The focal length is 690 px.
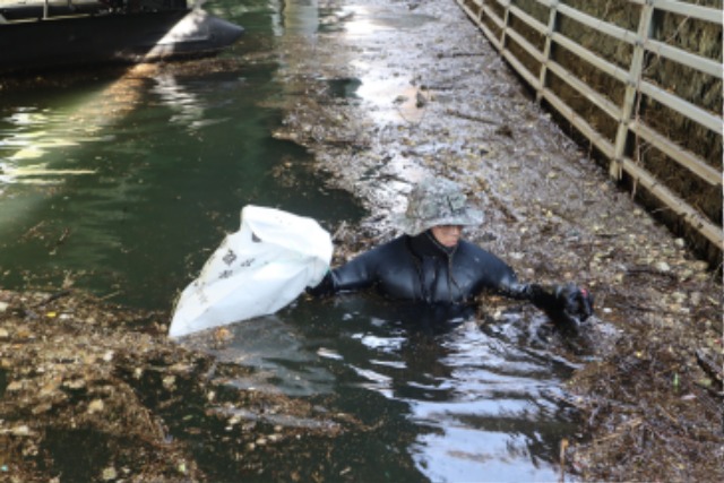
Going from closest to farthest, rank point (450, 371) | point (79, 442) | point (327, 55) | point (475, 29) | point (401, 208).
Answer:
point (79, 442), point (450, 371), point (401, 208), point (327, 55), point (475, 29)

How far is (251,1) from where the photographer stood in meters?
22.1

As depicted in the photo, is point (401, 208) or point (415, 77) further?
point (415, 77)

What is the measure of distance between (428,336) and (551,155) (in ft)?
13.2

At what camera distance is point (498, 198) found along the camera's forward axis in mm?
6609

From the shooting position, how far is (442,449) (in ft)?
11.5

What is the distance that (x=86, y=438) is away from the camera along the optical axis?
11.6 feet

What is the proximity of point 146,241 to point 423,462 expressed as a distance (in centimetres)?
347

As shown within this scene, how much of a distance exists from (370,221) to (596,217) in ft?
6.62

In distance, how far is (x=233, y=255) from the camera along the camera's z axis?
14.0 ft

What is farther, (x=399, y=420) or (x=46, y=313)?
(x=46, y=313)

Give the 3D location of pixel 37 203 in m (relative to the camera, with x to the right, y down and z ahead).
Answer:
(-3.13, -0.37, 6.70)

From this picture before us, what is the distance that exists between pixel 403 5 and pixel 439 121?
13.5 m

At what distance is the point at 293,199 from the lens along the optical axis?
22.1 ft

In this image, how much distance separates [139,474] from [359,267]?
1.92 meters

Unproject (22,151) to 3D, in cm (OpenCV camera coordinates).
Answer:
(-406, -108, 828)

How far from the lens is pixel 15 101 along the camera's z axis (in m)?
10.8

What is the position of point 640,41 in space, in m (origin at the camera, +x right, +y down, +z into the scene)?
(2.45, -1.76, 6.09)

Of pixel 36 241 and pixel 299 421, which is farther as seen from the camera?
pixel 36 241

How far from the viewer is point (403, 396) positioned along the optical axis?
3920mm

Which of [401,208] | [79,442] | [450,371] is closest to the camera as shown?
[79,442]

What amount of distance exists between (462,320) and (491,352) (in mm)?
343

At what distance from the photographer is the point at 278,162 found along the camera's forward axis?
7.72 meters
